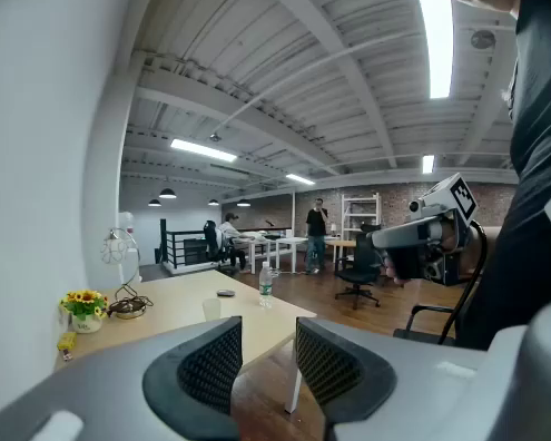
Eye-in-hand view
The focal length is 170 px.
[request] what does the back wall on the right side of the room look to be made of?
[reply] Red-brown brick
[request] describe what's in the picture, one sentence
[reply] A fisheye gripper view of a loft-style office shows a pale table with a bottle, a cup and a pot of yellow flowers, a person holding a device at the right, and people near white desks farther back.
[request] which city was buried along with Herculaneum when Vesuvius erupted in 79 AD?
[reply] Pompeii
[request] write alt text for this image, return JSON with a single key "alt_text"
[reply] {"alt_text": "Wide-angle view from a gripper facing a light table in an open office, with people and desks in the background"}
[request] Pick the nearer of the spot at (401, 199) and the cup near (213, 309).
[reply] the cup near (213, 309)
